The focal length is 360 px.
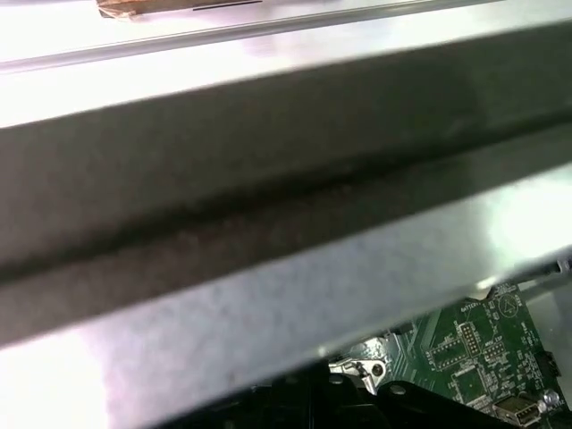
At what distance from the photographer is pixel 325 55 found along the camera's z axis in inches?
8.69

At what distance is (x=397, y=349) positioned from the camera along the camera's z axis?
177mm

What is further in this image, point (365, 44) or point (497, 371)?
point (365, 44)

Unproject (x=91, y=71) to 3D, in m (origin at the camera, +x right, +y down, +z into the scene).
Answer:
(-0.106, -0.081, 0.192)

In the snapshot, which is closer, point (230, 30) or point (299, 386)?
point (299, 386)

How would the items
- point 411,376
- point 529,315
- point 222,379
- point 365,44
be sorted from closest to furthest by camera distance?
point 222,379
point 411,376
point 529,315
point 365,44

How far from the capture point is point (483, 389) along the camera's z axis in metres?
0.182

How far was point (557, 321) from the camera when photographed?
21.4 centimetres

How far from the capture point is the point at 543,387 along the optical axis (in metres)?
0.188

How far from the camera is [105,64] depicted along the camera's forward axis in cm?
19.5

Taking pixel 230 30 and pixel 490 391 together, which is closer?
pixel 490 391

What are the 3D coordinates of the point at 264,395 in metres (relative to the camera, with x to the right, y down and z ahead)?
(-0.005, 0.042, 0.083)

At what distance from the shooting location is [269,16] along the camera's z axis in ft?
0.726

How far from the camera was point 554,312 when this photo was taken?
216 millimetres

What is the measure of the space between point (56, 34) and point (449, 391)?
284mm

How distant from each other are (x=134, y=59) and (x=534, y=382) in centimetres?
28.3

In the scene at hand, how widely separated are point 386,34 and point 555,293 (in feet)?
0.649

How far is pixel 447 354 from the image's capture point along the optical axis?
182mm

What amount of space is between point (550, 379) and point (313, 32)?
0.244 meters

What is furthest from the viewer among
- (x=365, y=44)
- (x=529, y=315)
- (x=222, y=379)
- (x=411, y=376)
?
(x=365, y=44)

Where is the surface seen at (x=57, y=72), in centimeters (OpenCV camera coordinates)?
(-12.2, -7.9, 18.9)

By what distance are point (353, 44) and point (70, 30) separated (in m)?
0.167

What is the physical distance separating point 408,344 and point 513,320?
6.5cm
